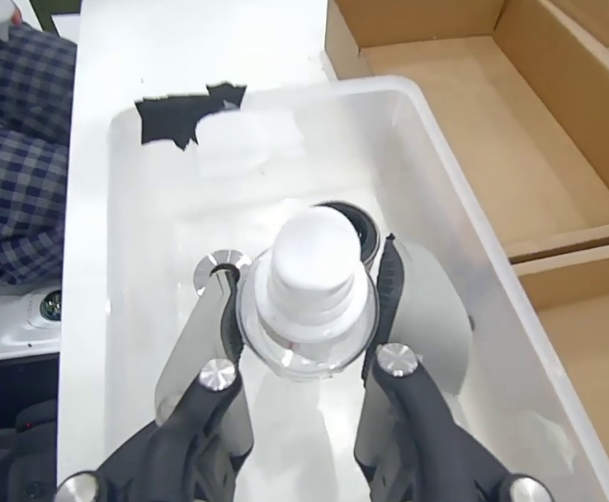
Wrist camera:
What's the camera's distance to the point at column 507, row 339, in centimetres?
That's 18.7 centimetres.
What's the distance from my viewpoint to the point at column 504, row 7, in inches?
17.2 inches.
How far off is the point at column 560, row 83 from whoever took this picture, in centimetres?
37.8 centimetres, roughly.
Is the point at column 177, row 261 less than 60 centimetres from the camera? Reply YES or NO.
YES
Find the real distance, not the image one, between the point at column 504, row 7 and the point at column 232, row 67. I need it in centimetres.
Around 31.2 centimetres.
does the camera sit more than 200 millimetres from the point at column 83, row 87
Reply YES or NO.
YES
